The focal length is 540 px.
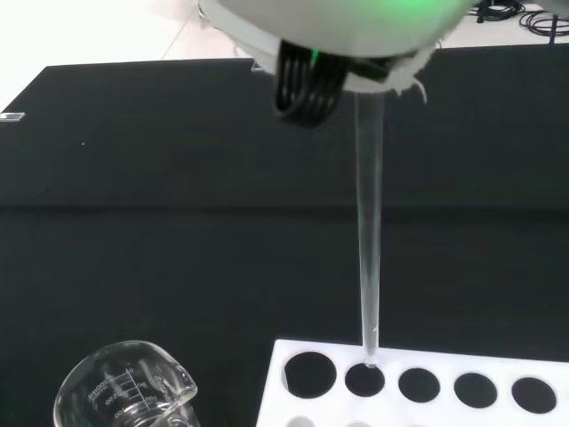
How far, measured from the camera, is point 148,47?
8.295 ft

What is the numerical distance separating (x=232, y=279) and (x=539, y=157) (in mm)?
338

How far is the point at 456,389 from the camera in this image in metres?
0.292

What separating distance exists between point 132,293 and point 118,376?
15.2 centimetres

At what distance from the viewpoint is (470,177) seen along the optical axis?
1.800 feet

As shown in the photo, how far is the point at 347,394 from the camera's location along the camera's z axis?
292mm

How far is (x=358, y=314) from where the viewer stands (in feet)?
1.437

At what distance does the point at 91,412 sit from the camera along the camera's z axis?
1.067ft

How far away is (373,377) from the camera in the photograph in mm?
300

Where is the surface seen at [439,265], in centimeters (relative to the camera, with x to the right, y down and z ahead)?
(13.1, 4.4, 46.7)

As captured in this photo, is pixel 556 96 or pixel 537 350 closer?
pixel 537 350

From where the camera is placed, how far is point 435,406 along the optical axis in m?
0.283

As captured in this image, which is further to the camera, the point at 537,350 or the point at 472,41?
the point at 472,41

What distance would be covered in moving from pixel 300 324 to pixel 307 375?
13.1 cm

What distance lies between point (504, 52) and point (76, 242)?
58.9cm

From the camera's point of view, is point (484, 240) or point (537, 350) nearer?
point (537, 350)

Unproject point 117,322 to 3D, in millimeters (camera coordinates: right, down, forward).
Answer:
(-142, 91, 458)
